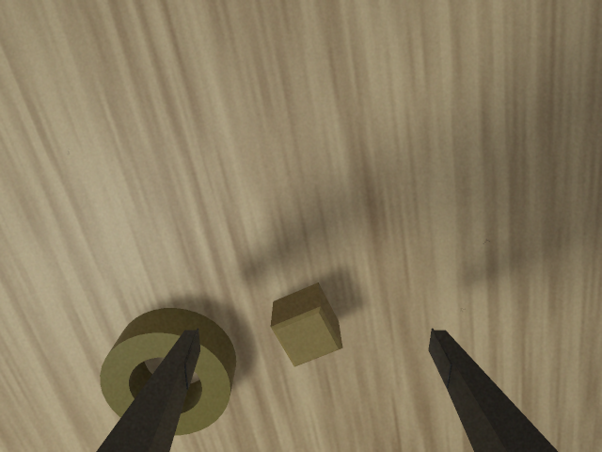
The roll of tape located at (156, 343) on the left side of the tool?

Yep

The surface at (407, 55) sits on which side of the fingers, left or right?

Right

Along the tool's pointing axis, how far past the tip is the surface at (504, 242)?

28 mm

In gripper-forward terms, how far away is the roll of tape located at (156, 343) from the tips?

12 mm

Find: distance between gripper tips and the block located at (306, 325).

8 mm

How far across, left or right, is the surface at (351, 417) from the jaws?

21 mm right

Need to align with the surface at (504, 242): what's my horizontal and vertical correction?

83 mm right, 28 mm up

